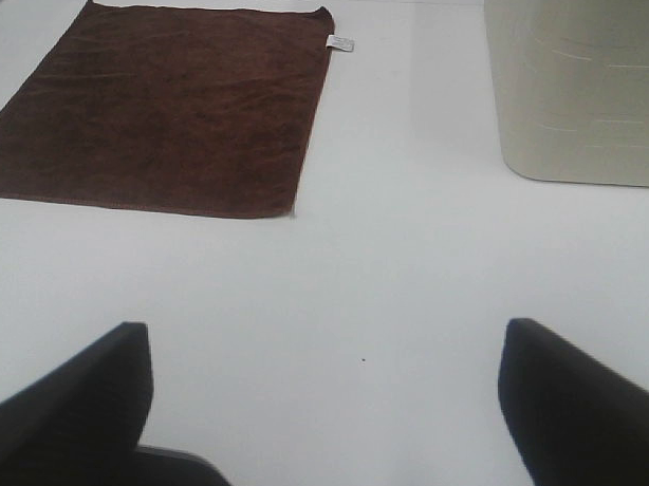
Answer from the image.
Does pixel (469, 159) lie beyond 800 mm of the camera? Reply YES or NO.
NO
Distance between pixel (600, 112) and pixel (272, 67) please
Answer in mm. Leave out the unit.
337
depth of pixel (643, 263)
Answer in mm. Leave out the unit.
413
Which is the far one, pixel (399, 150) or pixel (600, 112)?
pixel (399, 150)
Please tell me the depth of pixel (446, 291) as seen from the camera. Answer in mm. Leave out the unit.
404
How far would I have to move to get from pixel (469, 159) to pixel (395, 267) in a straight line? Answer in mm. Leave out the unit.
143
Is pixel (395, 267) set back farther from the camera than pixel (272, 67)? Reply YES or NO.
NO
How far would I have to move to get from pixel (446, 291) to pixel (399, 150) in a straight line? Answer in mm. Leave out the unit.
157
